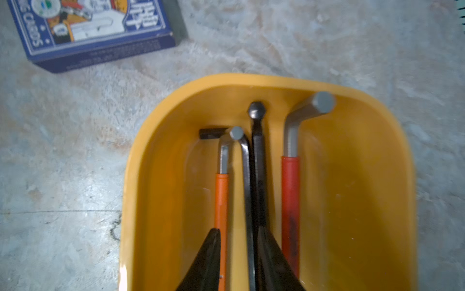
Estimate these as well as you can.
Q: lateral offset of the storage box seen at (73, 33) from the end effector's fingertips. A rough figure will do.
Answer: 0.11 m left
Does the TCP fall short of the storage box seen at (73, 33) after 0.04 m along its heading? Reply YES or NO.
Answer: YES
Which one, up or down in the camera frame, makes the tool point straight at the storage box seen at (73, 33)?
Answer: up
